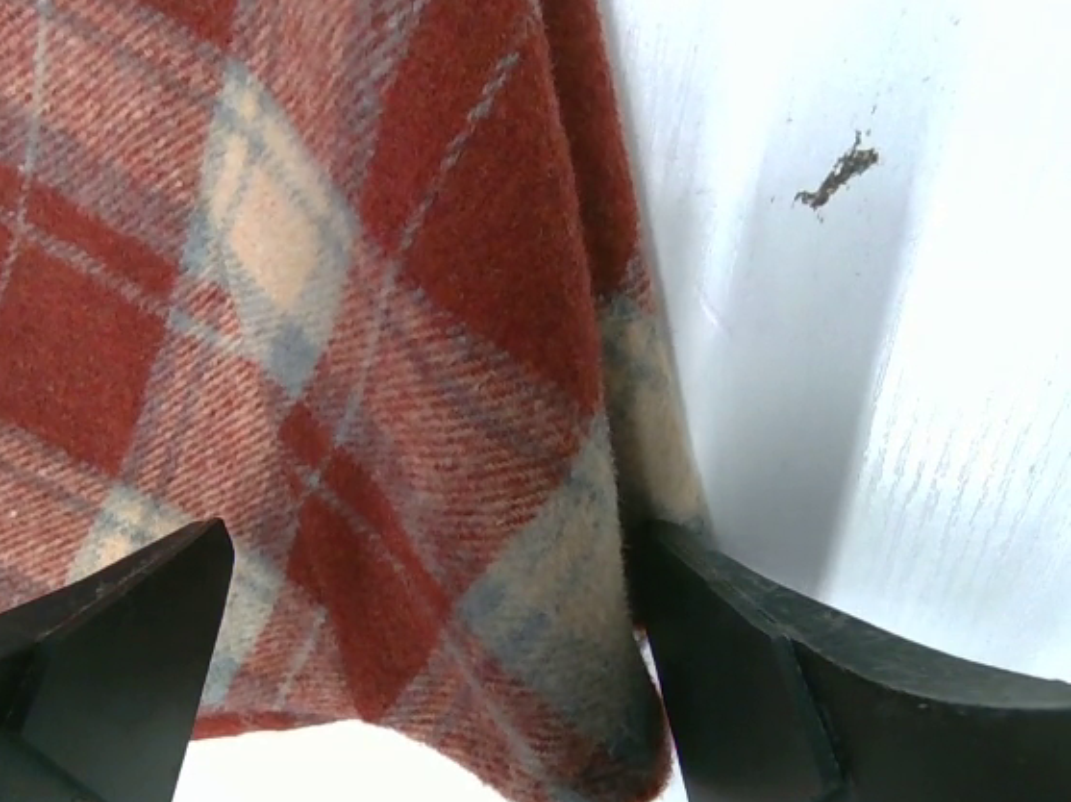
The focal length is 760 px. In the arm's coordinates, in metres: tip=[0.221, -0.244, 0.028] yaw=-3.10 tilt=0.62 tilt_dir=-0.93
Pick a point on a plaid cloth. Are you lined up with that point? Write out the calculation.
Plaid cloth: pixel (270, 258)
Going straight down, the gripper lands at: (431, 534)
Gap right in the picture ≈ -0.022 m
Gap up in the picture ≈ 0.054 m
Picture right, in the arm's axes = (cos(yaw), sin(yaw)) = (cos(-3.10), sin(-3.10)) = (-0.999, -0.042)
Picture up, in the arm's axes = (-sin(yaw), cos(yaw)) = (0.042, -0.999)
Move = gap right * picture right + gap up * picture up = -0.022 * (-0.999, -0.042) + 0.054 * (0.042, -0.999) = (0.024, -0.053) m
Target = tip + move = (0.221, -0.244) + (0.024, -0.053) = (0.245, -0.297) m
Distance to move = sqrt(0.024^2 + (-0.053)^2) = 0.058 m
Lined up (within 0.02 m)? 0.058 >= 0.02, so no
